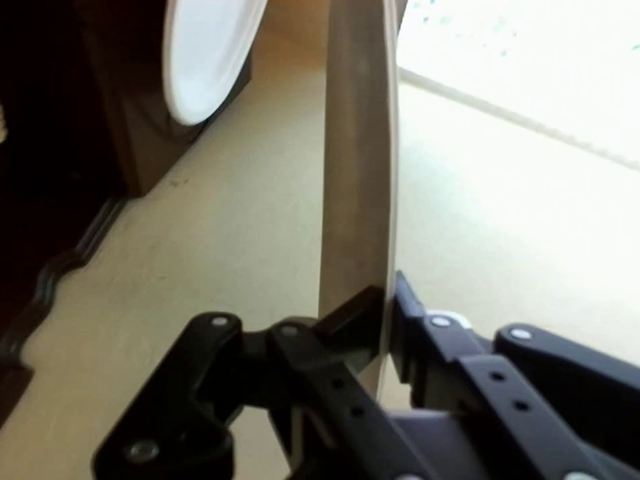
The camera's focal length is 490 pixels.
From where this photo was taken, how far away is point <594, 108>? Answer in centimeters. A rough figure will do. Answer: Roughly 66 cm from the viewpoint.
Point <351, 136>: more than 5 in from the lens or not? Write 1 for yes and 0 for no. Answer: 1
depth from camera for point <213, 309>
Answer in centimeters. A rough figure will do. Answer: Close to 47 cm.
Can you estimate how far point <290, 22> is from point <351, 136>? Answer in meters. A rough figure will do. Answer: Roughly 0.63 m.
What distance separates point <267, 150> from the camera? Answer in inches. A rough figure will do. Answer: I'd say 24 in.
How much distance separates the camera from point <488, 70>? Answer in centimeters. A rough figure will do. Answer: Its depth is about 69 cm.
